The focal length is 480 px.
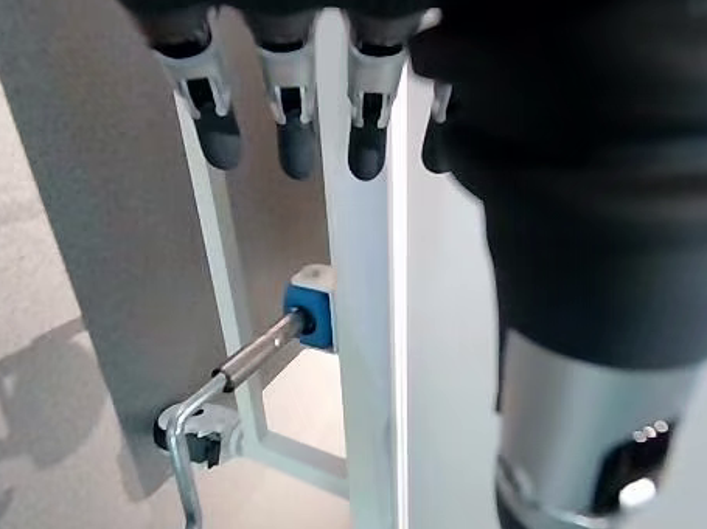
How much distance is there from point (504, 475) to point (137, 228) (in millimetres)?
665

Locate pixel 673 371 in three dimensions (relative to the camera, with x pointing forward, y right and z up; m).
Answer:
(0.062, 0.041, -0.014)

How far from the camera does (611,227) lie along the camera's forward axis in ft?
0.185

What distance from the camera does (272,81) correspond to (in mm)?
168

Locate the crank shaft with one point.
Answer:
(227,374)

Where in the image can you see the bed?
(369, 401)

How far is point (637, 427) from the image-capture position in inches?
2.60

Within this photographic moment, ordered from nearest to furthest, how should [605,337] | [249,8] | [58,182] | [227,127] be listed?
1. [605,337]
2. [249,8]
3. [227,127]
4. [58,182]

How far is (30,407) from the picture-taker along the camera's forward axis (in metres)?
0.553

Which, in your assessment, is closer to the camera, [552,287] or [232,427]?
[552,287]

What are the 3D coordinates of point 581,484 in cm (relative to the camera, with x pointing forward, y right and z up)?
(7.1, 3.5, -3.4)

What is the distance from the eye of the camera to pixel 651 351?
6.1 cm

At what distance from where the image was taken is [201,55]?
0.133m

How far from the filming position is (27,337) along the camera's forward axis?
1.800ft

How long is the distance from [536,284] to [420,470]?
0.275m

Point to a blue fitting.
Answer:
(308,307)

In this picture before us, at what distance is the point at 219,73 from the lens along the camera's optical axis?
0.145m

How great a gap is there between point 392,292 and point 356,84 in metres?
0.130

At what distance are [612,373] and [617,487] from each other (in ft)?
0.070
